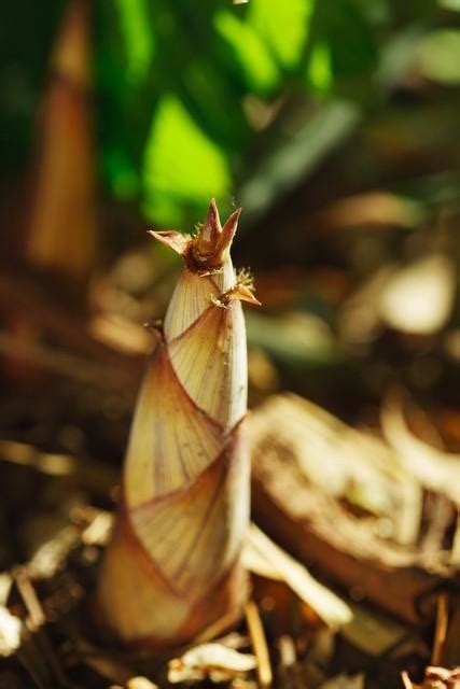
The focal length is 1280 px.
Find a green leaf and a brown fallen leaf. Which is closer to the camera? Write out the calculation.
Green leaf: at (180, 164), depth ~ 72.0 cm
Brown fallen leaf: at (210, 664), depth ~ 53.5 cm
Comparison: 53.5 < 72.0
Answer: brown fallen leaf
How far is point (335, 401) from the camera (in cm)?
72.3
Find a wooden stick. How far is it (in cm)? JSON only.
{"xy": [259, 645], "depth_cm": 55.0}
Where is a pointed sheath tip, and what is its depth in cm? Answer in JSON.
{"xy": [214, 239], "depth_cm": 46.2}
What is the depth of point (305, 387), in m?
0.718
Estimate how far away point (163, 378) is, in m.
0.487
